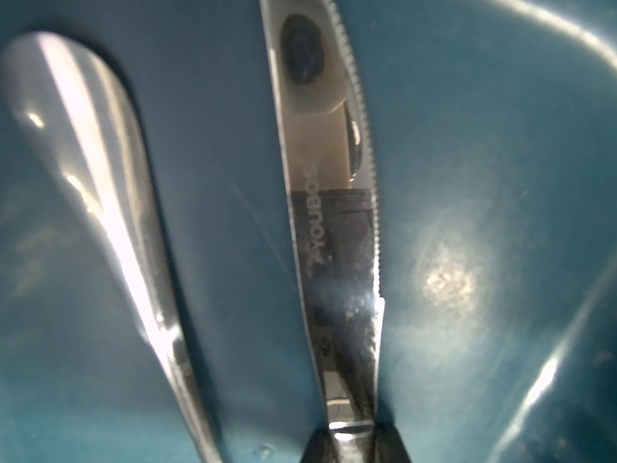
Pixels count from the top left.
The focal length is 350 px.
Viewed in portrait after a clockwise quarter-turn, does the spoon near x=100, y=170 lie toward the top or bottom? top
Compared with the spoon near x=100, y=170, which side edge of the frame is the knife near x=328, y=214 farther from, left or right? left
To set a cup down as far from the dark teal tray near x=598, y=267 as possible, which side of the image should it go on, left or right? left
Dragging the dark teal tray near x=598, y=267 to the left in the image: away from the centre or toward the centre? toward the centre
